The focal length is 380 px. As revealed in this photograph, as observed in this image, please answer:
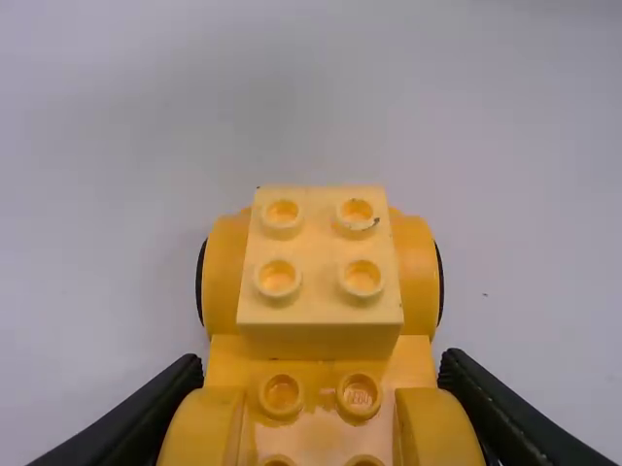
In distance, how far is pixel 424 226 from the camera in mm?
98

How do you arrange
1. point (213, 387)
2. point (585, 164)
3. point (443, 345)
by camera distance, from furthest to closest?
point (585, 164), point (443, 345), point (213, 387)

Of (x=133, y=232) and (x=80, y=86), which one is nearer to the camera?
(x=133, y=232)

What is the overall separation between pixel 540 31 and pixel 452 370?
237 mm

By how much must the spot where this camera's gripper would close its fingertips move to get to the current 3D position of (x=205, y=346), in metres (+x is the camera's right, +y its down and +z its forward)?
(-0.033, -0.003, 0.013)

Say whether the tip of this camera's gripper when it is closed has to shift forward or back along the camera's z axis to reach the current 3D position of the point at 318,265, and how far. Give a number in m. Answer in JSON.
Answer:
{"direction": "back", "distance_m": 0.018}

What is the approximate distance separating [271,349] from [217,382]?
0.047ft

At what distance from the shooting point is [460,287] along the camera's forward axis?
120mm

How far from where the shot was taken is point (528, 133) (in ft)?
0.551

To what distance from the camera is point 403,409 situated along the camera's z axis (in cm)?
7.3

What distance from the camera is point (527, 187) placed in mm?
147

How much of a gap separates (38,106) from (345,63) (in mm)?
152

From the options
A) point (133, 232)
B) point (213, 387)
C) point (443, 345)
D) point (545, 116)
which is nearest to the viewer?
point (213, 387)

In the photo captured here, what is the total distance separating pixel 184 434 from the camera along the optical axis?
66 mm

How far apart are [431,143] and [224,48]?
0.429 feet

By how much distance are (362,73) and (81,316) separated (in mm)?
166

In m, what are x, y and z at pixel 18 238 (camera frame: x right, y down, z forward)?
(-0.104, 0.001, 0.130)

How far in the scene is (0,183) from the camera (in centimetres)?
14.6

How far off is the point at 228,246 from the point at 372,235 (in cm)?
3.4

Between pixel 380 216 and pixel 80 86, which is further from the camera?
pixel 80 86

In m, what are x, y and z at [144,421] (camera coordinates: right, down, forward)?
(-0.030, 0.032, 0.064)

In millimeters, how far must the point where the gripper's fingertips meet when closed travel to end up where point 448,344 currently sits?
39

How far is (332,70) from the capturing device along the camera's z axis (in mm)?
199

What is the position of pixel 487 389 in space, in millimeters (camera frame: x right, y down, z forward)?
(31, 29, 70)

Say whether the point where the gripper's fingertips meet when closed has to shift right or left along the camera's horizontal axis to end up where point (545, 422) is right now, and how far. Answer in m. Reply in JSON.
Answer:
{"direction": "right", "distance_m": 0.036}

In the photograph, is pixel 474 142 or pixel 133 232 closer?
pixel 133 232

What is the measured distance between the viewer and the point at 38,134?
0.164 metres
